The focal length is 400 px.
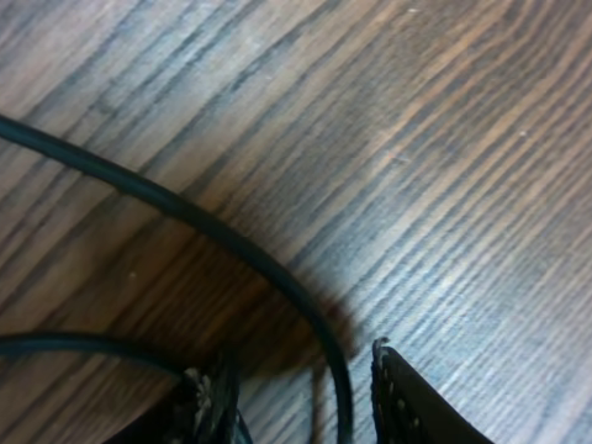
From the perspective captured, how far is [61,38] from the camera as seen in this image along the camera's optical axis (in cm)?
8.1

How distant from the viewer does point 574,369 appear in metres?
0.118

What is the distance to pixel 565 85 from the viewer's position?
10.1cm

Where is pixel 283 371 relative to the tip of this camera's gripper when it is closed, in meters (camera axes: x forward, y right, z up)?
(0.006, -0.006, -0.004)

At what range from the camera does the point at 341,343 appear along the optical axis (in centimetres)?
10.3

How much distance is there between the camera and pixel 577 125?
0.104 meters

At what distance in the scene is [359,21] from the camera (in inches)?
3.56

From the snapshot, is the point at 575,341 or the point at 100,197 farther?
the point at 575,341

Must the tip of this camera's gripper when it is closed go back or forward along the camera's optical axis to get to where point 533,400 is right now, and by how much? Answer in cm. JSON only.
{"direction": "forward", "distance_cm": 2.2}

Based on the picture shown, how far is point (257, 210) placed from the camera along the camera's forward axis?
0.094 metres

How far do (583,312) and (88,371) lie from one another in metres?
0.135

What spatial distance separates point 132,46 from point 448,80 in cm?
7.2

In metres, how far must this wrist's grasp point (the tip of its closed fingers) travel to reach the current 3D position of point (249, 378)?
0.016

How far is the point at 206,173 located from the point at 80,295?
0.128 ft

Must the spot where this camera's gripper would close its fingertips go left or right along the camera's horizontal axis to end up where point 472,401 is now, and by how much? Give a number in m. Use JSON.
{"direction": "right", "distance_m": 0.049}

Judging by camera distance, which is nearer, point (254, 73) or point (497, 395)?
point (254, 73)

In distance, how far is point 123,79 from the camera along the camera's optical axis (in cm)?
8.5

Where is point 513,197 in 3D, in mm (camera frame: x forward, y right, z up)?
(104, 58, 6)

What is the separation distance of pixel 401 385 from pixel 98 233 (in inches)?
2.75

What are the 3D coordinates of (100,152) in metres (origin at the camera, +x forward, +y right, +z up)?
(0.086, -0.041, 0.015)

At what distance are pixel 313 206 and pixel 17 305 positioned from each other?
6.9 centimetres

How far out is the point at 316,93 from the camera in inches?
3.60

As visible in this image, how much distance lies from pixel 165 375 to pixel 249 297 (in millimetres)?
27

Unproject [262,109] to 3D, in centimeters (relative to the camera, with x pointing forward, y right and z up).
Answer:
(9.0, -0.8, 2.5)
